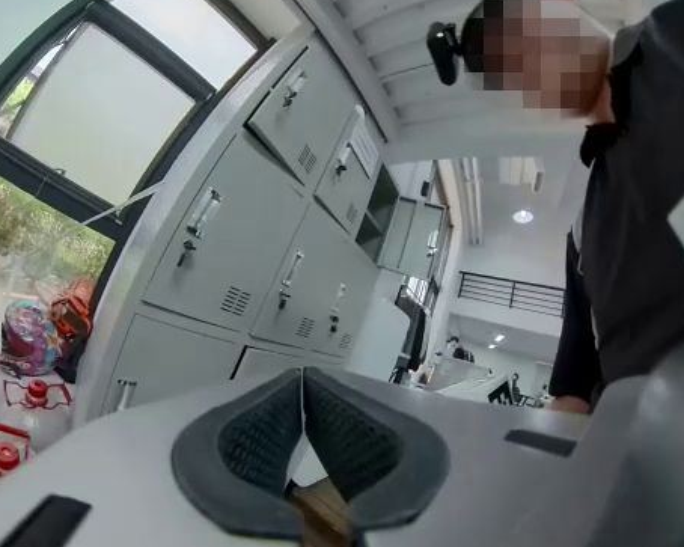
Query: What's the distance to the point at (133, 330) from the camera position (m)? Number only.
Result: 0.33
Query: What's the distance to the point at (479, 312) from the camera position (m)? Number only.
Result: 6.07
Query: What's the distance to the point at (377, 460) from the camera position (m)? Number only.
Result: 0.07
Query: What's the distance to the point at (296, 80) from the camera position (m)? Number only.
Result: 0.50
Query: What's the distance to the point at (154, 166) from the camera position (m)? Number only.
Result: 0.76
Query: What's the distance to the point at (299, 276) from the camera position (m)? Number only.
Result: 0.68
